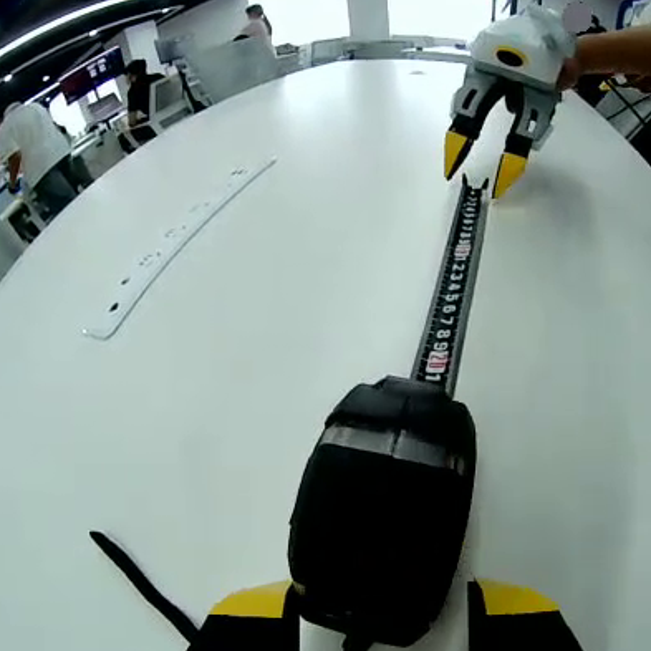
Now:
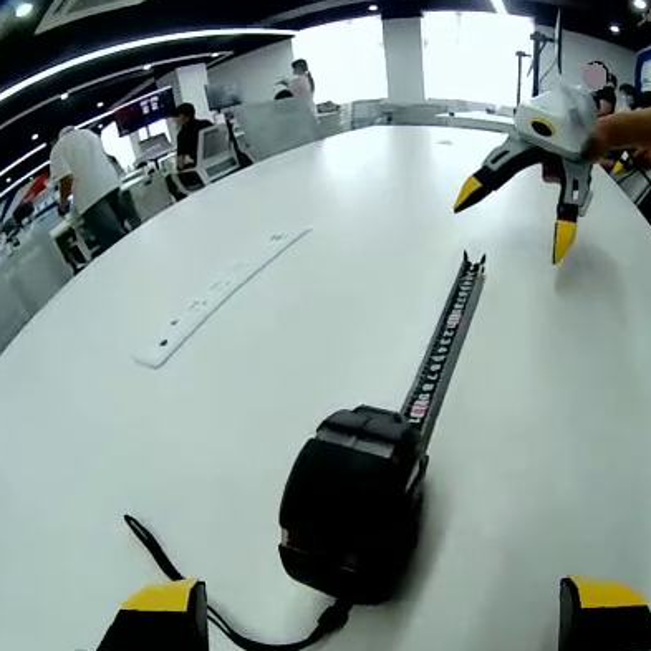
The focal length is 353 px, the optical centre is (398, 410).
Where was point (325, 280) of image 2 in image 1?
[297, 214]
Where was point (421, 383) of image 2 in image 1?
[434, 329]
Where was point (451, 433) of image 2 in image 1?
[473, 391]
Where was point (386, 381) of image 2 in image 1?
[386, 329]
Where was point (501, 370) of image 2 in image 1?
[519, 312]
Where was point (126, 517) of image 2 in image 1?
[93, 534]
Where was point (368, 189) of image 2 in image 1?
[338, 119]
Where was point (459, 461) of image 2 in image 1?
[487, 426]
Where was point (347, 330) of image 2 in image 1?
[329, 269]
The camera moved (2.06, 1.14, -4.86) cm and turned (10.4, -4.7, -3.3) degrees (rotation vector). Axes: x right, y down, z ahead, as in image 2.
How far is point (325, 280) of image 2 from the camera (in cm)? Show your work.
Same point in image 1: (297, 214)
Lens distortion: too large to triangulate
Depth by eye ≈ 35.8 cm
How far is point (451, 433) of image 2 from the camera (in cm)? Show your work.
Same point in image 1: (473, 391)
Lens distortion: small
Without the rotation = (473, 391) rotated by (-10.4, 4.7, 3.3) degrees = (504, 461)
Shift in x = 504 - 451 = 53 px
Pixels from centre = 504 - 398 = 106 px
Depth = (focal length * move right - pixels from centre * move ahead) / shift = (353 * 2.06 - 106 * (-4.86)) / 53 = (727.18 - (-515.16)) / 53 = 1242.34 / 53 = 23.4 cm
